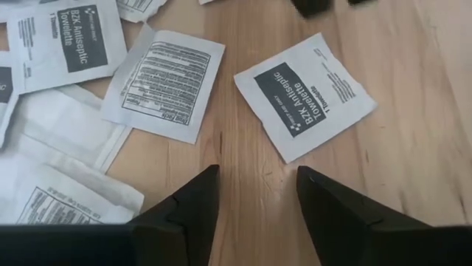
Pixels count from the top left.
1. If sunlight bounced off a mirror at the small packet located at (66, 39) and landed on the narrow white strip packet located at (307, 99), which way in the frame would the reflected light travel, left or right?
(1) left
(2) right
(2) right
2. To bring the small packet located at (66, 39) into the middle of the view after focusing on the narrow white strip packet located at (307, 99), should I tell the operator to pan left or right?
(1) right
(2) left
(2) left
